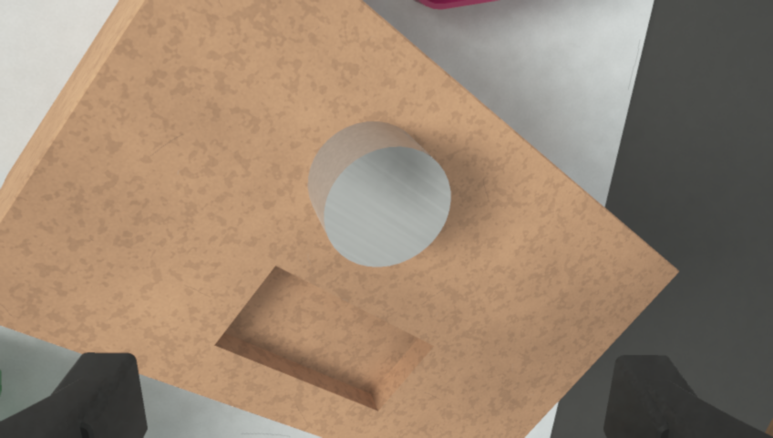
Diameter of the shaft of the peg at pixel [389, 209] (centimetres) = 3.1
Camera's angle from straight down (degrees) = 33
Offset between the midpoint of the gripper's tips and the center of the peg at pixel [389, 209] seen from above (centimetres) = 2.3
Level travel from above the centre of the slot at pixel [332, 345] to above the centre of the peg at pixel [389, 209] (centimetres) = 5.2
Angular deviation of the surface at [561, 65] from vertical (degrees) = 90
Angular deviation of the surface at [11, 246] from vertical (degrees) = 90
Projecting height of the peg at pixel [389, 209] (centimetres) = 1.7
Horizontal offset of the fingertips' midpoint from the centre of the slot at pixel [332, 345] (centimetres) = 3.4
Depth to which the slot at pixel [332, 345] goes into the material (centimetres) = 0.8
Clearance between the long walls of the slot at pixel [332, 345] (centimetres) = 2.8
